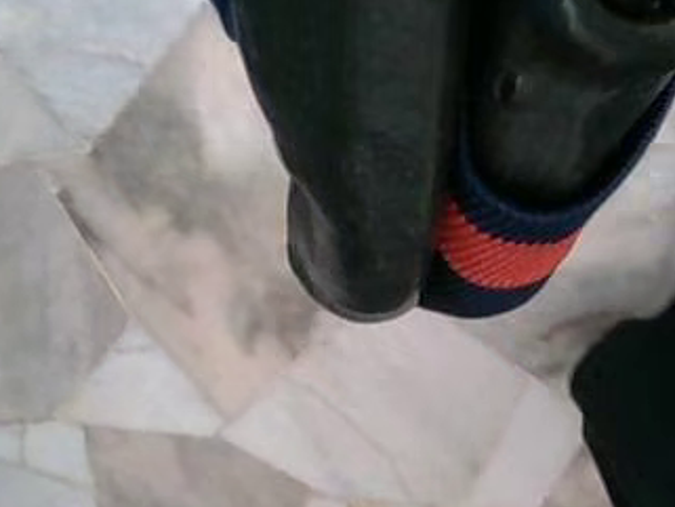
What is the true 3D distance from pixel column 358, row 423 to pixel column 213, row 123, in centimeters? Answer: 41.6 cm
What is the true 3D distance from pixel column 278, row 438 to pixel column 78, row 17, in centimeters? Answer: 52.9 cm
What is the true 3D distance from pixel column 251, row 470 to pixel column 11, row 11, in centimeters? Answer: 59.1 cm
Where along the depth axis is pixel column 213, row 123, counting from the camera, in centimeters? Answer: 83.8 cm
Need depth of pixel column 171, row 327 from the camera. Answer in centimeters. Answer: 95.9 cm
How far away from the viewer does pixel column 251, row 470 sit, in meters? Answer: 1.078 m
